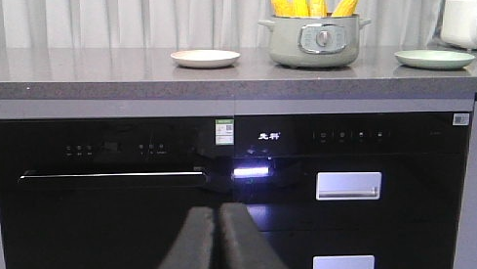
If I push the corn from its left side, will it move away from the centre or toward the centre of the photo? Return JSON.
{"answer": "away from the centre"}
If the arm reached for the image centre instead of the corn, which way would it need to shift to reach the corn, right or left? Return JSON.
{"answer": "right"}
